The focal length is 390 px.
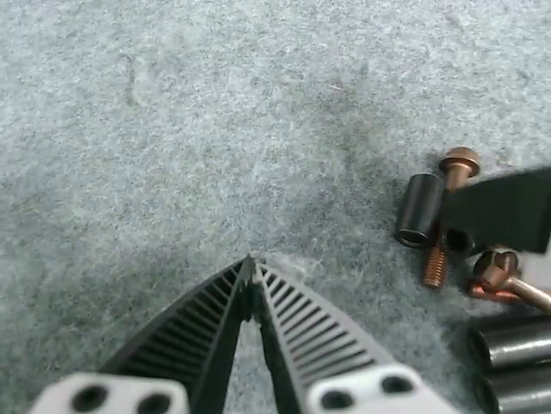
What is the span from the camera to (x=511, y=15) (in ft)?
0.861

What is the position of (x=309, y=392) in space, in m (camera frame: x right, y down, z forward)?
(0.006, 0.034, 0.071)

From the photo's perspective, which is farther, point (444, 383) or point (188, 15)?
point (188, 15)

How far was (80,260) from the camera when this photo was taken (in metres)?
0.190

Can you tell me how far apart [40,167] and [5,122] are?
45 millimetres

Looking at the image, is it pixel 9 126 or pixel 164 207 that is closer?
pixel 164 207

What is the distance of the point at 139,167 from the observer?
21.4 centimetres

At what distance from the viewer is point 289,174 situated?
0.685 ft

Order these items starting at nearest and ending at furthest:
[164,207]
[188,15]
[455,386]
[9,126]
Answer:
[455,386]
[164,207]
[9,126]
[188,15]

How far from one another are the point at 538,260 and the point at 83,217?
22.4 cm

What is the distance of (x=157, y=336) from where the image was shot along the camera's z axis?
9.1 cm

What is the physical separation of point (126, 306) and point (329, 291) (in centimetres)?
9.3

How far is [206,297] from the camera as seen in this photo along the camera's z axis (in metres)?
0.111

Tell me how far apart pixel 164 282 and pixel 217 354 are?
101 millimetres

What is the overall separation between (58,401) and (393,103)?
21.7 cm

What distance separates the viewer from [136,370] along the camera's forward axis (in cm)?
7.9

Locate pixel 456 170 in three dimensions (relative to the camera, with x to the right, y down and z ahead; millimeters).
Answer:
(92, -19, 199)

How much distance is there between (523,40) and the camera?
0.824ft

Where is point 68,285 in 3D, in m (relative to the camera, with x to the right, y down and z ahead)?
(-0.098, 0.036, 0.184)

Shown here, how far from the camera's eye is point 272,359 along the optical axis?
0.323ft

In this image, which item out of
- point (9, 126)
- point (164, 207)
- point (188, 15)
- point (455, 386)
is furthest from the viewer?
point (188, 15)

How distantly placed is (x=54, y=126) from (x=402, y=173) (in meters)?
0.201
